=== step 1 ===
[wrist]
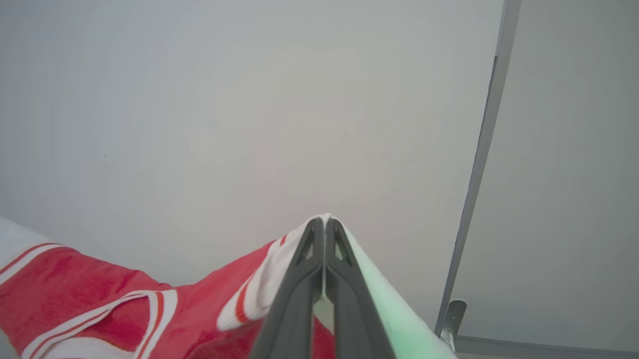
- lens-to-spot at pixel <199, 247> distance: 62.1 centimetres
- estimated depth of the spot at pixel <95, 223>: 61.6 centimetres
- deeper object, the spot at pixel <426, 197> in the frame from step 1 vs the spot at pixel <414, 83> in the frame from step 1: the spot at pixel <426, 197> in the frame from step 1
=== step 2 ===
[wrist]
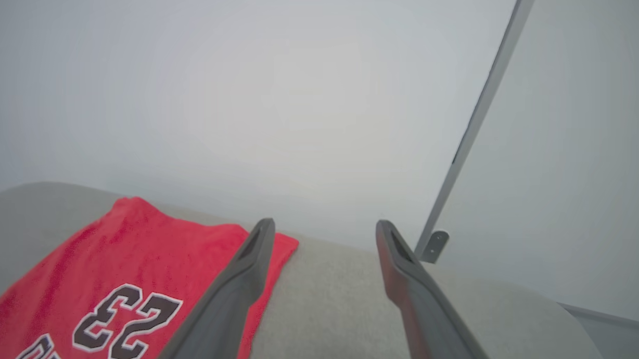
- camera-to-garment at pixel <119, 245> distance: 35.9 centimetres
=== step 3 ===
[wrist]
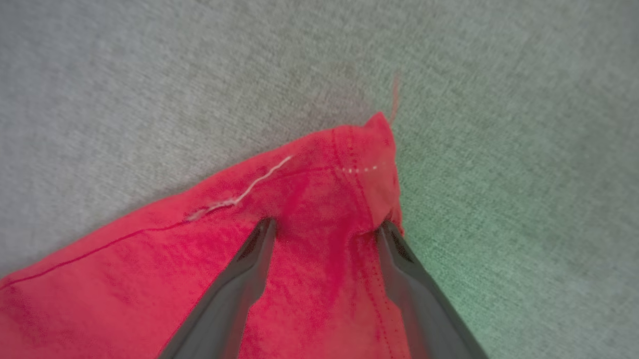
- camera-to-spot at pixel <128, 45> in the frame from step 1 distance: 46.3 centimetres
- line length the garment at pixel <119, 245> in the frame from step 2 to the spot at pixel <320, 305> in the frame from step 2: 29.5 centimetres
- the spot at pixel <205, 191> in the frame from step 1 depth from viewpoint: 56.4 centimetres
